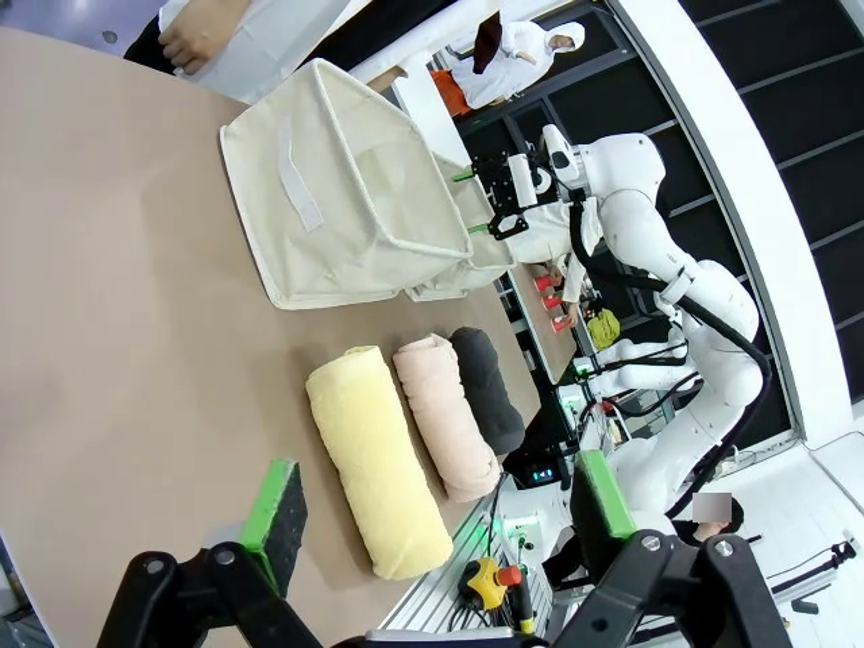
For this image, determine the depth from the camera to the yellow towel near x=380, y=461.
42.3 centimeters.

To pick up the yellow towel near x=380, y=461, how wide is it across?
7.3 centimeters.

